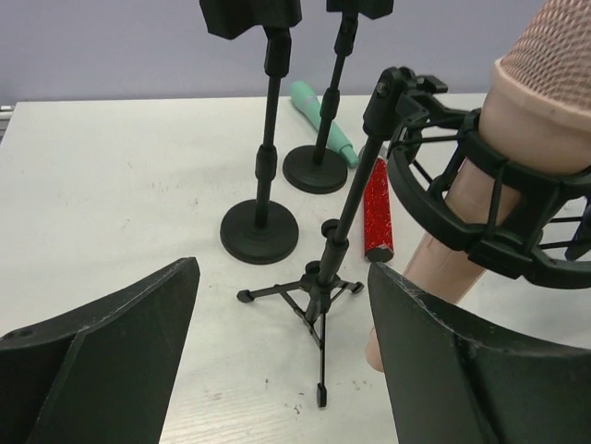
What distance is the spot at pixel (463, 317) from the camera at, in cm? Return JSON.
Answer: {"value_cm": 8.8}
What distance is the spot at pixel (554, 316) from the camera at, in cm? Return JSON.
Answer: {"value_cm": 48.3}
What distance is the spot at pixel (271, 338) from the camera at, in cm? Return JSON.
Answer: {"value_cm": 41.7}
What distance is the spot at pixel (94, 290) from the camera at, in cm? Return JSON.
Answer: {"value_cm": 42.7}
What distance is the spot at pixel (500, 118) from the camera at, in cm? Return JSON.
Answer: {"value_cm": 12.3}
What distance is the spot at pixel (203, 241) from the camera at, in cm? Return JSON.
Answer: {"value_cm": 49.2}
